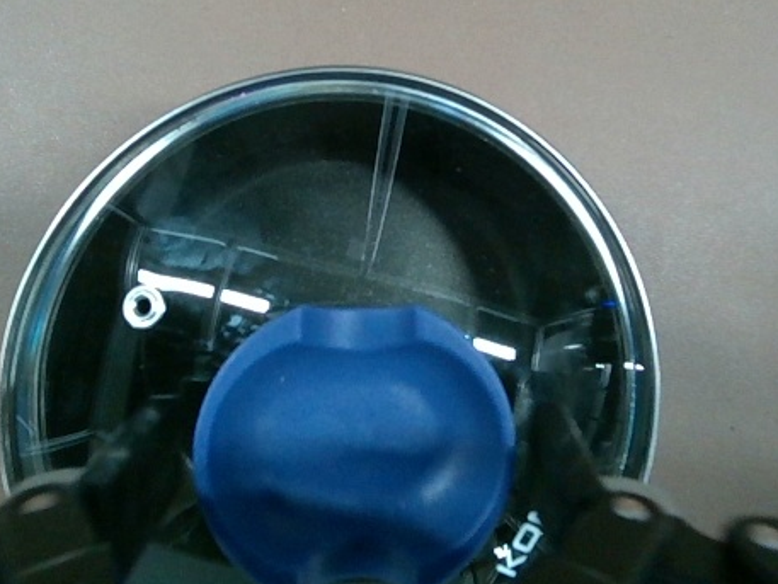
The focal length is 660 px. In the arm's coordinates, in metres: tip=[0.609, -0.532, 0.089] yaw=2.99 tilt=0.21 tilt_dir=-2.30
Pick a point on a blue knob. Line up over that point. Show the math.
Blue knob: at (353, 446)
Spot straight below the gripper: (355, 445)
Gap right in the picture ~ -0.002 m
Gap up in the picture ~ 0.010 m
Picture right, in the arm's axes = (cos(yaw), sin(yaw)) = (cos(2.99), sin(2.99)) = (-0.989, 0.151)
Picture up, in the arm's axes = (-sin(yaw), cos(yaw)) = (-0.151, -0.989)
Move = gap right * picture right + gap up * picture up = -0.002 * (-0.989, 0.151) + 0.010 * (-0.151, -0.989) = (0.000, -0.010) m
Goal = tip + move = (0.609, -0.532) + (0.000, -0.010) = (0.609, -0.542) m
Distance to move = sqrt(0.000**2 + (-0.010)**2) = 0.010 m
Already lined up (within 0.02 m)? 0.010 < 0.02, so yes
